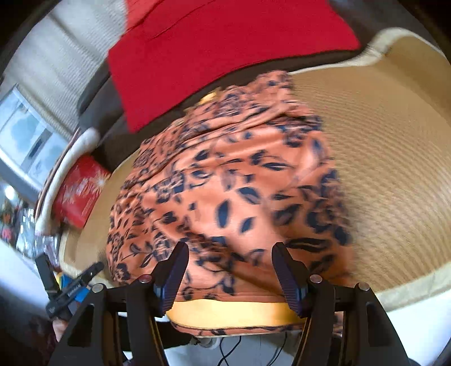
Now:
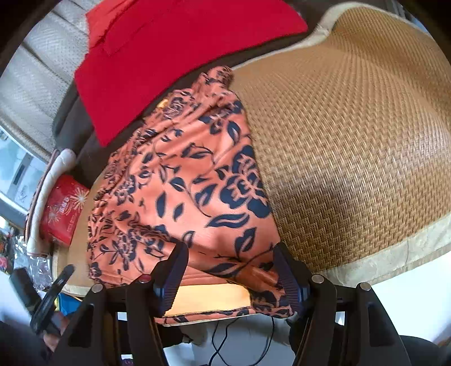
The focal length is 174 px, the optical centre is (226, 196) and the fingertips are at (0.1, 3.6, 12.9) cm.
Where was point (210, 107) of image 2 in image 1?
[280, 114]
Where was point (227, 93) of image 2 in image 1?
[300, 103]
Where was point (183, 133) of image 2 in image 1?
[251, 137]
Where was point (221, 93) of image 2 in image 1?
[292, 101]
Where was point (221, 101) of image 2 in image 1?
[295, 110]
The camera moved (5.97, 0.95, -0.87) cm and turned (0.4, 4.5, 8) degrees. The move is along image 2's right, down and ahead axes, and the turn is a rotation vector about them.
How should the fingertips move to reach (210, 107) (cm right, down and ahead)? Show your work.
Same point in image 1: (280, 114)
Lens distortion: too large to triangulate
Depth ≈ 25.4 cm
Right of the camera ≈ -2.6 cm
Down from the camera ≈ -14.4 cm
From the fingertips = (right, down, depth) − fingertips = (-2.6, -14.4, 25.4) − (0.1, 3.6, 12.9) = (-2.7, -18.0, 12.5) cm
Would closing now pinch that exact spot? no
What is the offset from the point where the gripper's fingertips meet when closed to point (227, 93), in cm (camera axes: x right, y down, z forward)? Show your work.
Same point in image 1: (300, 103)
Lens distortion: too large to triangulate
Depth ≈ 24.8 cm
Right of the camera ≈ 0.3 cm
Down from the camera ≈ -16.8 cm
From the fingertips = (right, down, depth) − fingertips = (0.3, -16.8, 24.8) − (0.1, 3.6, 12.9) = (0.2, -20.4, 11.9) cm
Would closing now pinch that exact spot? no
